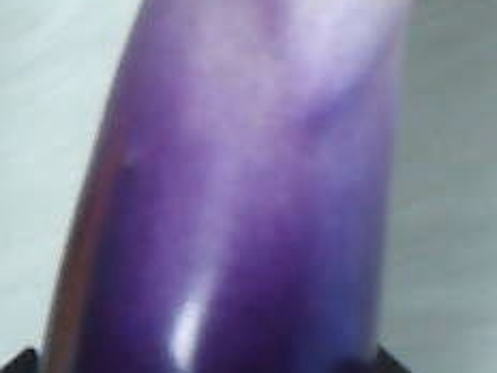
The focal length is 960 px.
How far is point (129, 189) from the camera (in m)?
0.090
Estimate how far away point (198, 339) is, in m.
0.084
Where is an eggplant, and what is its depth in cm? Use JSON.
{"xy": [236, 277], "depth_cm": 8.5}
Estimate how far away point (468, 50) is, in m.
0.282
